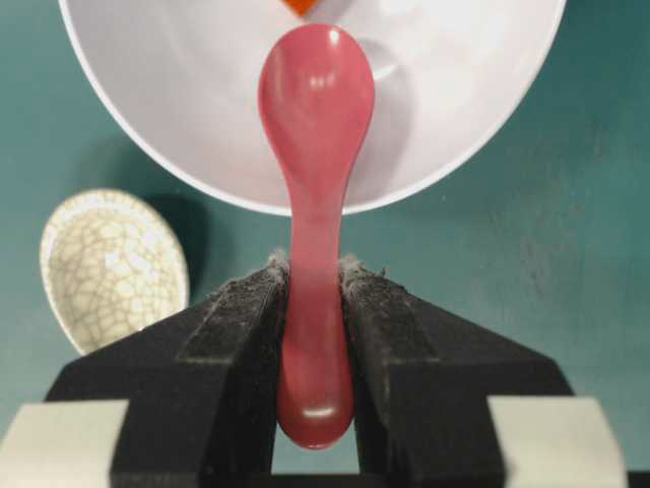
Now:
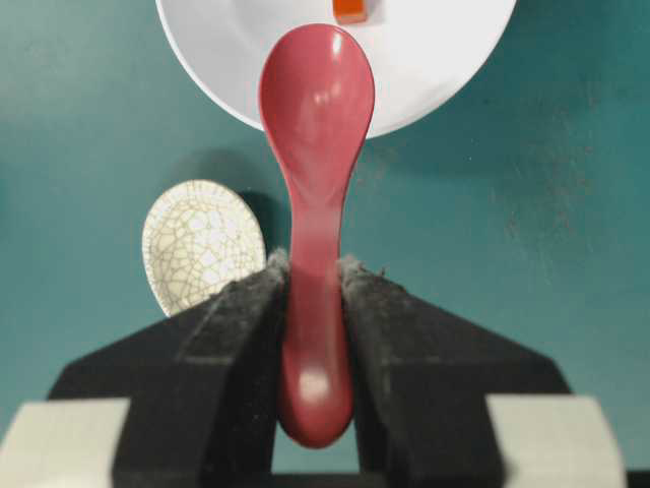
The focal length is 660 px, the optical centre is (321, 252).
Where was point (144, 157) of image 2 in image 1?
[49, 134]
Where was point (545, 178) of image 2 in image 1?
[525, 232]
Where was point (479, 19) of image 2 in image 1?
[483, 64]
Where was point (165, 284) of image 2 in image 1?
[67, 298]
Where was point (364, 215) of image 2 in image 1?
hidden
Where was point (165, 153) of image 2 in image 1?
[74, 133]
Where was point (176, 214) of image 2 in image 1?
[83, 223]
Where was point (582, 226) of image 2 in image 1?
[554, 290]
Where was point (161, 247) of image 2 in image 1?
[65, 257]
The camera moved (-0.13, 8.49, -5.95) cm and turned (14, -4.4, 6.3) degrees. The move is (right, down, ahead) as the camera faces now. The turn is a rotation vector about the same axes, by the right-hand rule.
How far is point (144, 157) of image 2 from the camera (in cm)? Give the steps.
Same point in image 1: (49, 134)
Lens distortion: small
Corrected for the turn = (49, 134) rotated by (-14, 4.4, -6.3) degrees = (107, 324)
Shift in y = 324 - 157 = 167 px
Pixels from centre = 324 - 252 = 72 px
Depth = (focal length * move down - pixels from centre * move ahead) / shift = (660 * 8.49 - 72 * (-5.95)) / 167 = (5603.4 - (-428.4)) / 167 = 6031.8 / 167 = 36.1 cm
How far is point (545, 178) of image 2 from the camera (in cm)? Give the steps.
Same point in image 1: (525, 232)
Lens distortion: small
Corrected for the turn = (525, 232) rotated by (-14, 4.4, -6.3) degrees = (592, 370)
Shift in y = 370 - 178 = 192 px
Pixels from centre = 370 - 252 = 118 px
Depth = (focal length * move down - pixels from centre * move ahead) / shift = (660 * 8.49 - 118 * (-5.95)) / 192 = (5603.4 - (-702.1)) / 192 = 6305.5 / 192 = 32.8 cm
